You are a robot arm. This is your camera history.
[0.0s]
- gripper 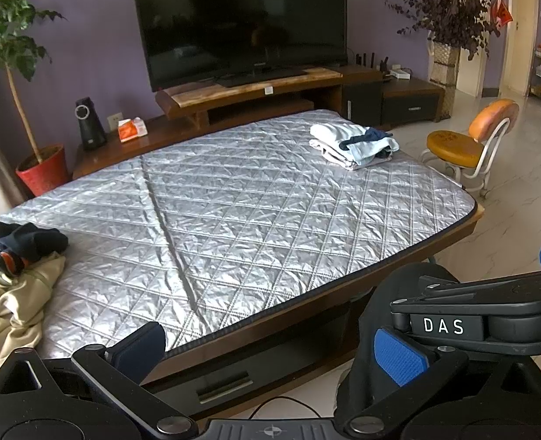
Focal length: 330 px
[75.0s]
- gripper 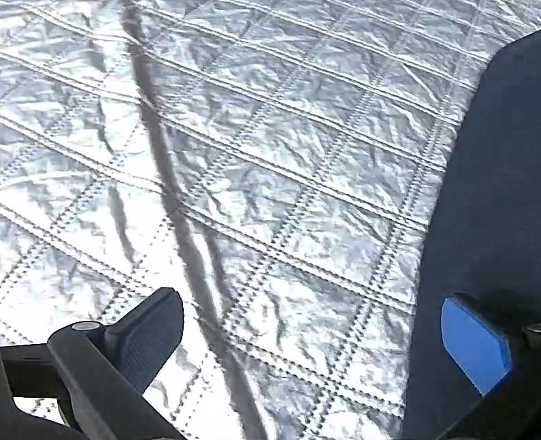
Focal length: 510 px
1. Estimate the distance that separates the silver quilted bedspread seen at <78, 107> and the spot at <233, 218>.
Approximately 12 centimetres.
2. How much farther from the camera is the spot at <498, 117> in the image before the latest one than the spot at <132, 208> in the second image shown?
68 centimetres.
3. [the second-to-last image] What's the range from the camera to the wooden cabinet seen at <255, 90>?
Approximately 140 centimetres.
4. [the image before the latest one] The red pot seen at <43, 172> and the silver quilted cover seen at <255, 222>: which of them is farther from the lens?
The red pot.
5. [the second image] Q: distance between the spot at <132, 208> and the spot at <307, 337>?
Approximately 11 centimetres.
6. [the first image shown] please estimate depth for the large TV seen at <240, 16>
Approximately 130 centimetres.
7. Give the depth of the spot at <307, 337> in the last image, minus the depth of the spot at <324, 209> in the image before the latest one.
-41 centimetres.
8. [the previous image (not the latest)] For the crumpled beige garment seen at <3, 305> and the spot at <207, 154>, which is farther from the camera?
The spot at <207, 154>.
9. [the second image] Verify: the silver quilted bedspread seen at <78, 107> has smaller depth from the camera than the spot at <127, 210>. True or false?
False.
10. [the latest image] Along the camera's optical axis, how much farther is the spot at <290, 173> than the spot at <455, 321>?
Approximately 15 centimetres.
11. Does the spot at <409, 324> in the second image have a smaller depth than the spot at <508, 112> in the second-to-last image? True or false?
True.
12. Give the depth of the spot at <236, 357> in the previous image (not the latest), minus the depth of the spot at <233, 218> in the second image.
26 centimetres.
